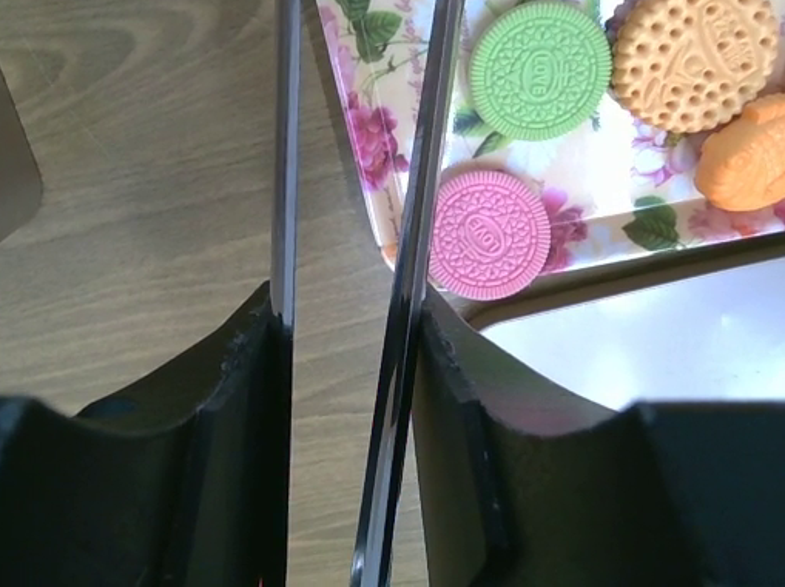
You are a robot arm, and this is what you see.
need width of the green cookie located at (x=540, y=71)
about 4.5 centimetres
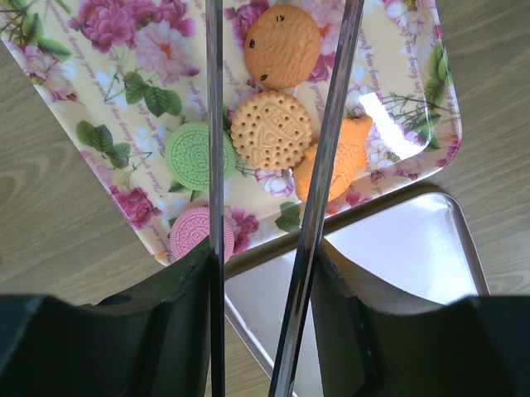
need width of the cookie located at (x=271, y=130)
about 4.7 centimetres
